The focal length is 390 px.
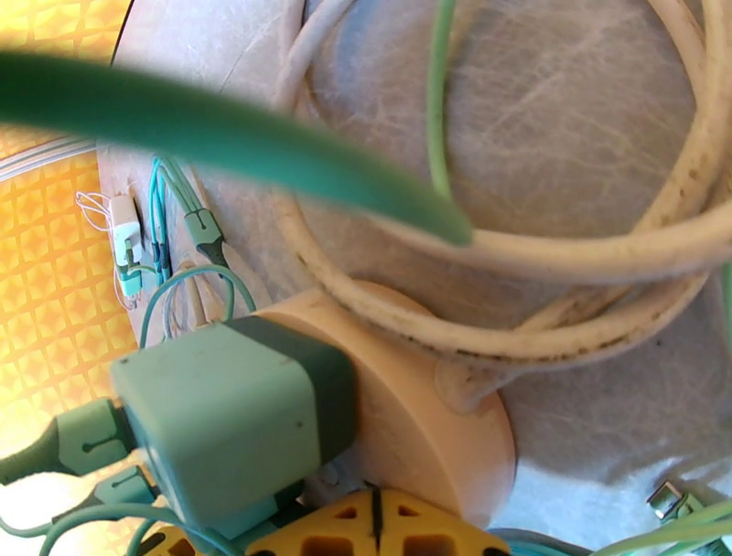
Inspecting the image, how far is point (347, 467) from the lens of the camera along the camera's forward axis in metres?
0.097

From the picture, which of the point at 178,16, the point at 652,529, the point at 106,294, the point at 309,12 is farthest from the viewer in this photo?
the point at 106,294

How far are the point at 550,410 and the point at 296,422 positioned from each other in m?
0.058

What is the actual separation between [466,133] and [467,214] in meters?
0.018

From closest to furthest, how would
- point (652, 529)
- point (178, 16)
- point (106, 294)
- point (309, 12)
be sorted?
1. point (652, 529)
2. point (309, 12)
3. point (178, 16)
4. point (106, 294)

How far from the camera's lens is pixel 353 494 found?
82 millimetres

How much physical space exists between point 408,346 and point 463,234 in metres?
0.025

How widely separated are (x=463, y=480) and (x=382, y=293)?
0.167ft

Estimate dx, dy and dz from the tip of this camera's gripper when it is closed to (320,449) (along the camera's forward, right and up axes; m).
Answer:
(-0.012, -0.015, 0.017)

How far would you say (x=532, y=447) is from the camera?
0.089 m

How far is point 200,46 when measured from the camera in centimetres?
14.3

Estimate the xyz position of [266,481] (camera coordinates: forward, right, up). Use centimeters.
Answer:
(6.9, -2.3, -3.7)

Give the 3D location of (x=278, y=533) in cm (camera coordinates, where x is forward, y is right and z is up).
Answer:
(6.5, -2.0, -4.7)

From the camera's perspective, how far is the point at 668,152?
0.158 feet

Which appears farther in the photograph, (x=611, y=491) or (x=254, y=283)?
(x=254, y=283)

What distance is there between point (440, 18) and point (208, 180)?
14.4 cm

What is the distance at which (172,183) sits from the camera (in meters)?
0.180

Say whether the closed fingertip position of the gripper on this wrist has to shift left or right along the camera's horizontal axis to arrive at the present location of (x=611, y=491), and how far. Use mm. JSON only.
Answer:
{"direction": "right", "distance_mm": 57}

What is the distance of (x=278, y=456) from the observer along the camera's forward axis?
0.069 meters

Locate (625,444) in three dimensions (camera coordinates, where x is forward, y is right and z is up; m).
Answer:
(0.070, 0.056, -0.033)

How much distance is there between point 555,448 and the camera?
0.084 metres

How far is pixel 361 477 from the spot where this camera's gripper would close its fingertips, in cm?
0.8

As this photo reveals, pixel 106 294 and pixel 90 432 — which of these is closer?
pixel 90 432

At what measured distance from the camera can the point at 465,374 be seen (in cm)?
7.7

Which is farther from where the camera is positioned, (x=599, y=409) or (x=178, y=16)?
(x=178, y=16)

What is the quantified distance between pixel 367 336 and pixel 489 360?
3.0 centimetres

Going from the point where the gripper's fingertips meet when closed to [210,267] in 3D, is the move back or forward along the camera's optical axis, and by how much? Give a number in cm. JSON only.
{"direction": "forward", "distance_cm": 8.1}
